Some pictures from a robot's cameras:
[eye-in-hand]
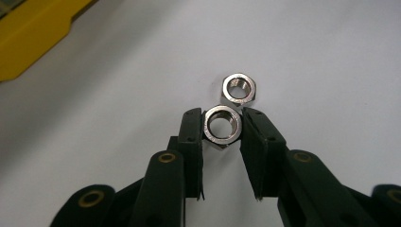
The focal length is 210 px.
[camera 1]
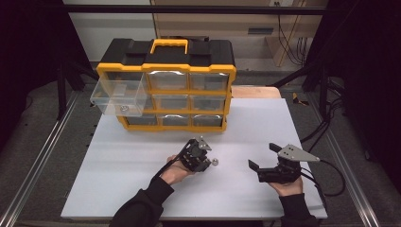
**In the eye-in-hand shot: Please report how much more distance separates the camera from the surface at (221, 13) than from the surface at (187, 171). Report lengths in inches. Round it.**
3 inches

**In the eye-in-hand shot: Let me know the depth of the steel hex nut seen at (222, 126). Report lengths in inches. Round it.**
5 inches

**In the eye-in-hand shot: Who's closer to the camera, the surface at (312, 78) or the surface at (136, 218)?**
the surface at (136, 218)

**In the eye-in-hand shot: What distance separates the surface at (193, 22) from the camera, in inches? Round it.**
6 inches

